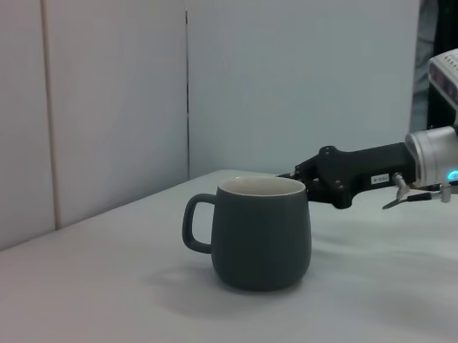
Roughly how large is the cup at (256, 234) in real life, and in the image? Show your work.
Physical span ≈ 12.7 cm
Endpoints: (182, 234), (310, 234)
Span in the image = 310 - 182 = 128 px
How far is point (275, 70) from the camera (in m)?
0.860
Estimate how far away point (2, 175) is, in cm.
54.2
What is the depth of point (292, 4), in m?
0.828
